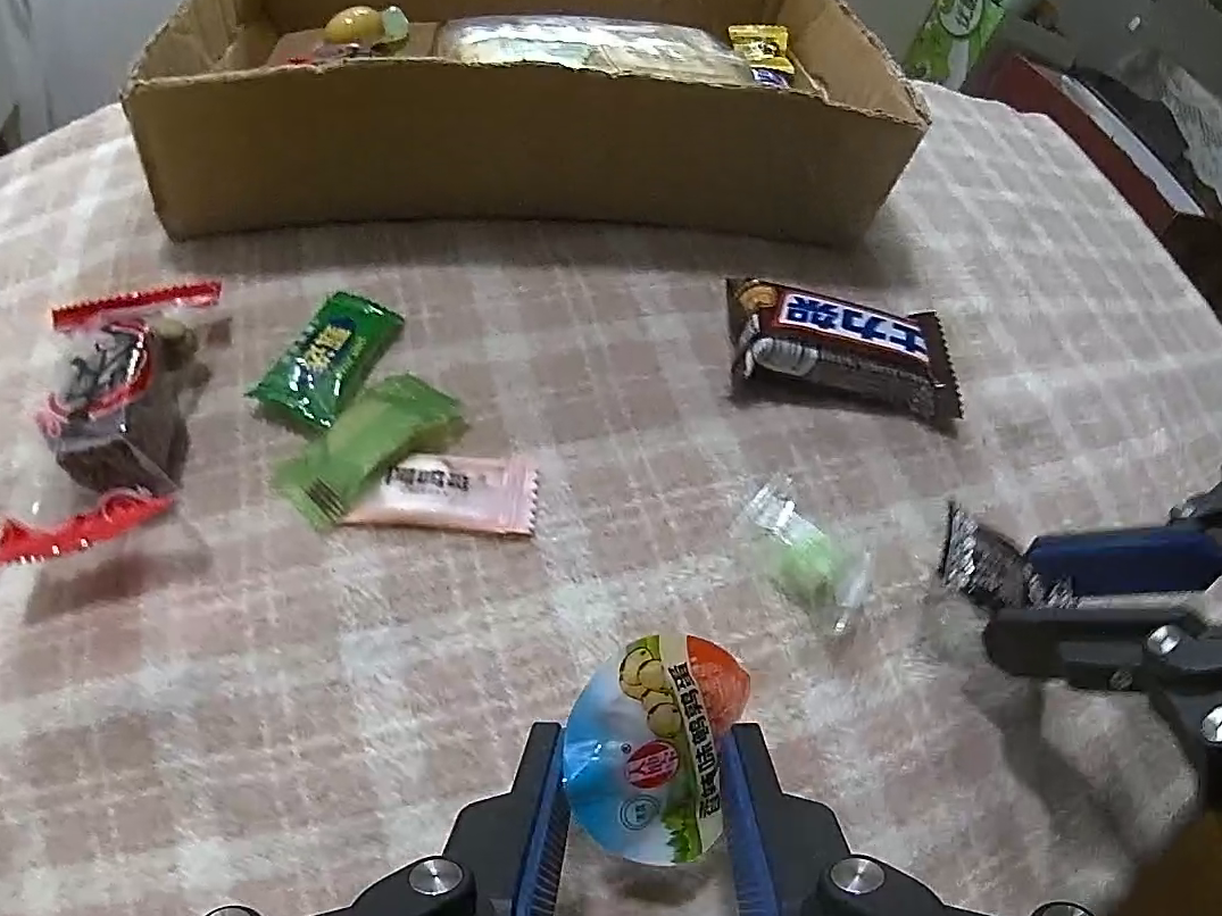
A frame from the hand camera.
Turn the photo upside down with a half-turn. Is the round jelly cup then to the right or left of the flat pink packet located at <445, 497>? Left.
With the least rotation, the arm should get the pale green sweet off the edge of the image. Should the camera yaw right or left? Left.
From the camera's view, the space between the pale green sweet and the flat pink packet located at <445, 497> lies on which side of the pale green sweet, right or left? Left.
